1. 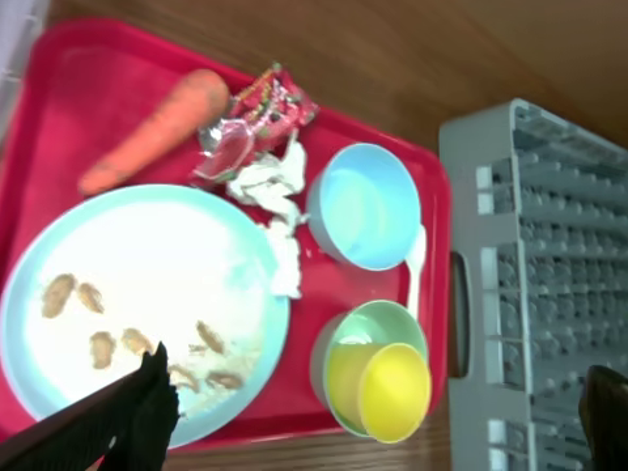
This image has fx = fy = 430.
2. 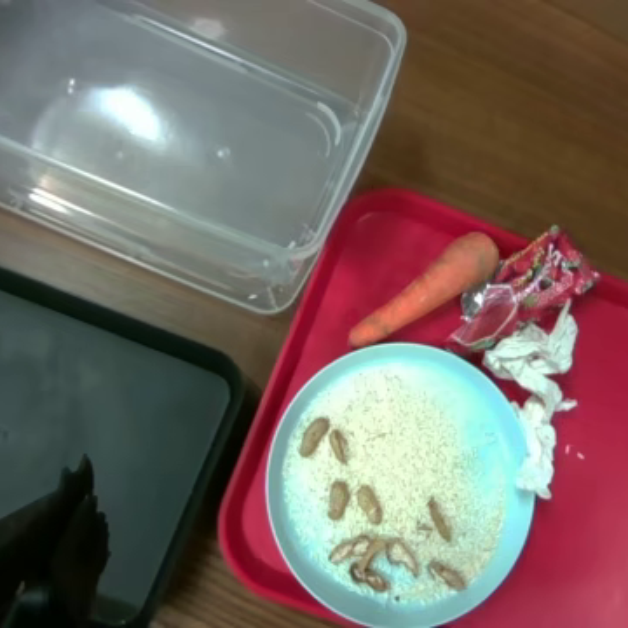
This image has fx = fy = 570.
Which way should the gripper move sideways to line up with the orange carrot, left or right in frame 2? right
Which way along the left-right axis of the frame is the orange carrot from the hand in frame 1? left
